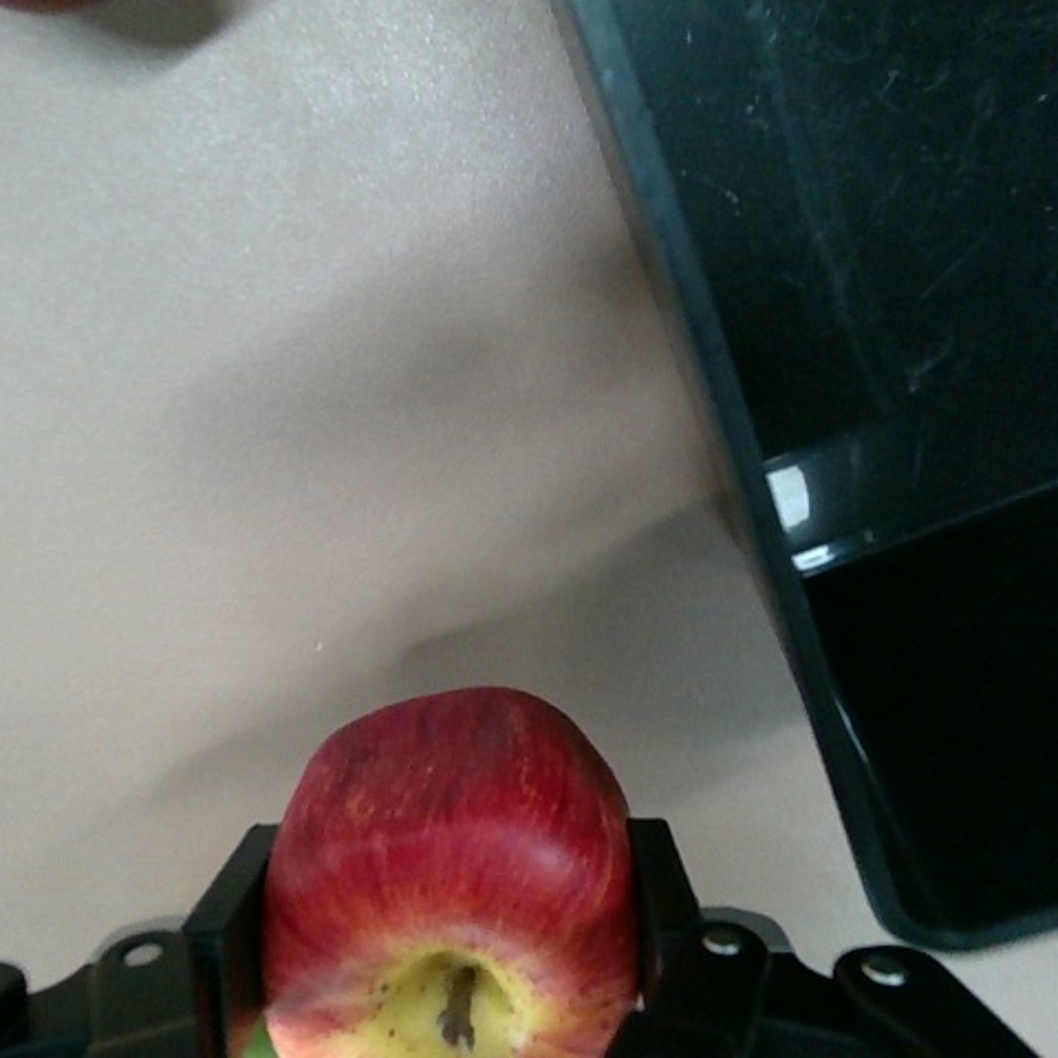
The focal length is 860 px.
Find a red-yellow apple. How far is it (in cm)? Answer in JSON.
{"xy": [450, 871], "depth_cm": 12.7}
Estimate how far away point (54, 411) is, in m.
0.192
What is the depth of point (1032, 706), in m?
0.151
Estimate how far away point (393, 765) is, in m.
0.141
